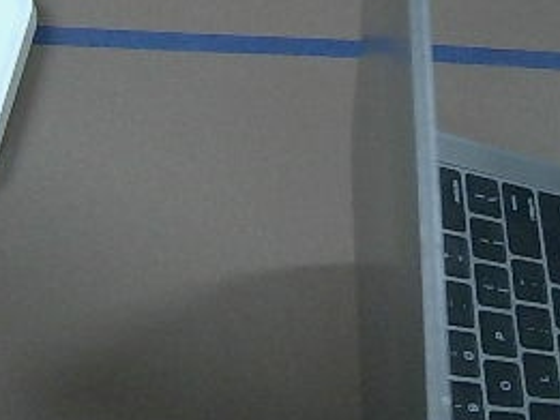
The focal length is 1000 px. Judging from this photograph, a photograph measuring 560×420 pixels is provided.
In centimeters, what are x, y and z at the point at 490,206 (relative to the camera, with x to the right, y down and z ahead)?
(9.6, -0.2, 45.0)

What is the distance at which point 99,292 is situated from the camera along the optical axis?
432 mm

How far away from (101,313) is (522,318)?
0.596ft

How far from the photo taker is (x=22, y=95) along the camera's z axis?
46.5 cm

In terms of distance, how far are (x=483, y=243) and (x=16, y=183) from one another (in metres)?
0.209

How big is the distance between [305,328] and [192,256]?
2.35 inches

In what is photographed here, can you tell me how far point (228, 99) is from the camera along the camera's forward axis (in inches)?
18.61

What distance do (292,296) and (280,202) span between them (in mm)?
45

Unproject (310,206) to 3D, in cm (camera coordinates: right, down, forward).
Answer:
(1.4, -0.1, 45.5)

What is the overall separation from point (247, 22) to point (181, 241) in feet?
0.386

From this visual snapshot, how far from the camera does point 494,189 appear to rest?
45.4 cm

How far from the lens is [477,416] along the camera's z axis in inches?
16.11

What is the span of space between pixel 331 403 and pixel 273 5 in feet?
0.653

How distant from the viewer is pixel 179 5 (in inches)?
19.28

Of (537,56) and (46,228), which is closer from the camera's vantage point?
(46,228)

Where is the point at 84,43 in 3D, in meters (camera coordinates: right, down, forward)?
(-0.091, -0.078, 0.477)

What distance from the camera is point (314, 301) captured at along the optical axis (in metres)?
0.438

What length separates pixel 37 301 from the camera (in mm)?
429

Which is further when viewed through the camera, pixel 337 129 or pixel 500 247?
pixel 337 129

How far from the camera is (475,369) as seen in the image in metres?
0.418
